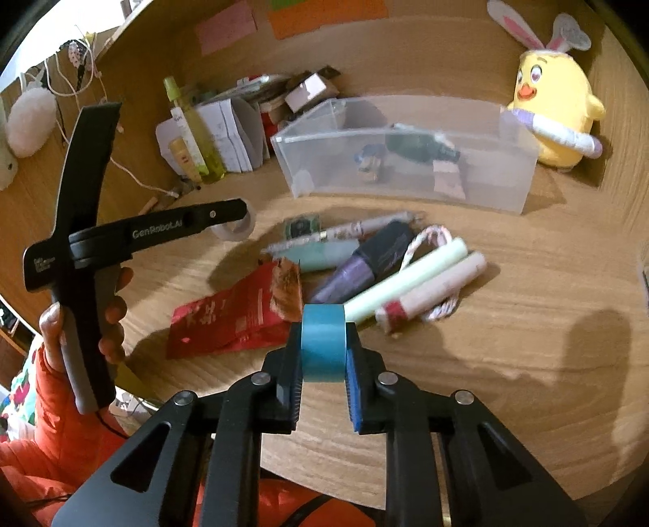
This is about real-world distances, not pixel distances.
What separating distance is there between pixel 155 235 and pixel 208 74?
52.6cm

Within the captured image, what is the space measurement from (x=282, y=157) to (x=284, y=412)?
243 millimetres

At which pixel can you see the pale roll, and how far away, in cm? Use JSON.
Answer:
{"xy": [235, 231], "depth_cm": 20.4}

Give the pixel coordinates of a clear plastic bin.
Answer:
[385,132]

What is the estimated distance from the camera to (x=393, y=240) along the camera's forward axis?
169 millimetres

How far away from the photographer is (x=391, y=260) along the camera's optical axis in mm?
166

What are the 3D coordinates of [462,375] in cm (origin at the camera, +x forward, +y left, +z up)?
(11.8, -8.2, -6.1)

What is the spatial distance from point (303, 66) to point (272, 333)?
459mm

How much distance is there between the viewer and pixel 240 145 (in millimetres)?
347

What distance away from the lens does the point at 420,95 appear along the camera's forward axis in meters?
0.329

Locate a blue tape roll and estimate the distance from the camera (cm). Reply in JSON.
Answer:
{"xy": [323, 349], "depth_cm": 9.7}

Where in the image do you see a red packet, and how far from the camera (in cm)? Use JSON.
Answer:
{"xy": [227, 320], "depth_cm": 17.0}

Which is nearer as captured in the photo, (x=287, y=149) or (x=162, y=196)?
(x=287, y=149)

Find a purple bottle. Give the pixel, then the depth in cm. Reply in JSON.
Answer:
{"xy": [365, 264], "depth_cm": 16.3}

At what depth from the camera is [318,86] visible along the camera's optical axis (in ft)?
1.046

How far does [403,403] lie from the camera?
0.061 meters

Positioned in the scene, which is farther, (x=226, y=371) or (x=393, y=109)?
(x=393, y=109)

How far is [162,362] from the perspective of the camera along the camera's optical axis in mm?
175

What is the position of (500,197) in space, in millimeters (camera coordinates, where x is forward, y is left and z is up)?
(182, -168, 67)

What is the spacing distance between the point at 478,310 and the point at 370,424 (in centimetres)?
12.2

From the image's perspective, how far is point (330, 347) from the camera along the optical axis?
0.319 ft

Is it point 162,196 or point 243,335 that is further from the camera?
point 162,196
